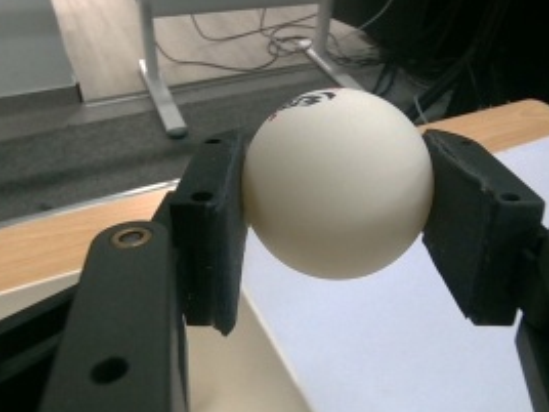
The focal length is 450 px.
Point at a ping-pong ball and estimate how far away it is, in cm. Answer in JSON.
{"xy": [336, 171], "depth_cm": 9.6}
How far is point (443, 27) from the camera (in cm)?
178.6
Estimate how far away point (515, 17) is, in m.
1.517
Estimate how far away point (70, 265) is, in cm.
39.0
